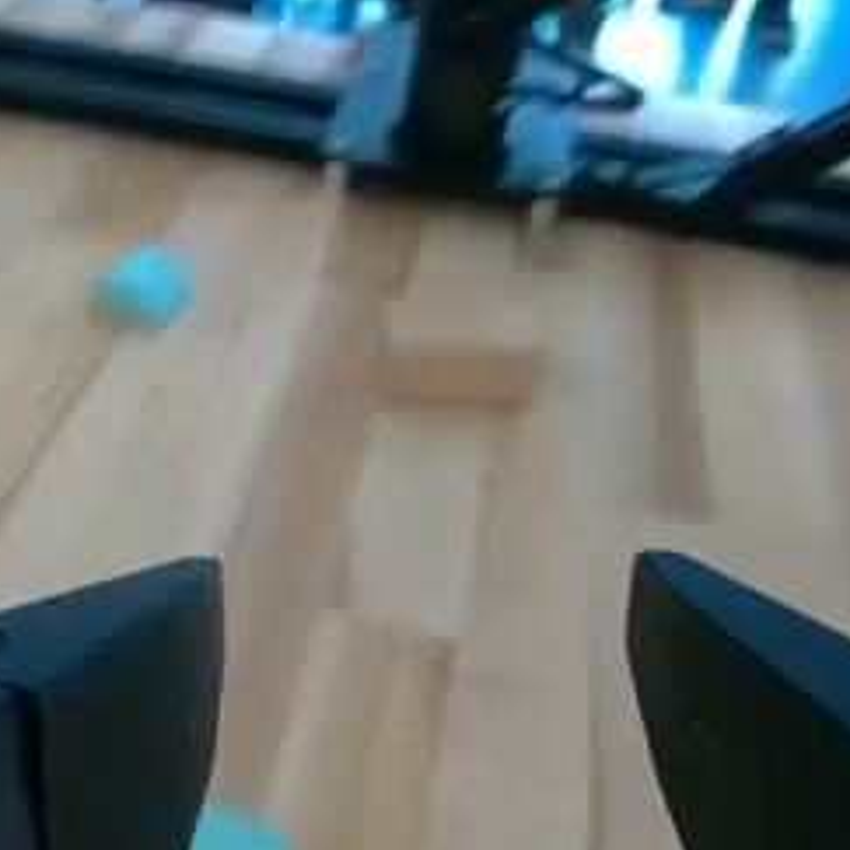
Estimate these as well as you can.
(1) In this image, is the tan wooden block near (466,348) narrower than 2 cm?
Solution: No
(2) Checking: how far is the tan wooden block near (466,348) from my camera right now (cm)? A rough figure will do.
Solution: Roughly 45 cm
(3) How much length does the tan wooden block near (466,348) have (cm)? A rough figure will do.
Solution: Roughly 6 cm
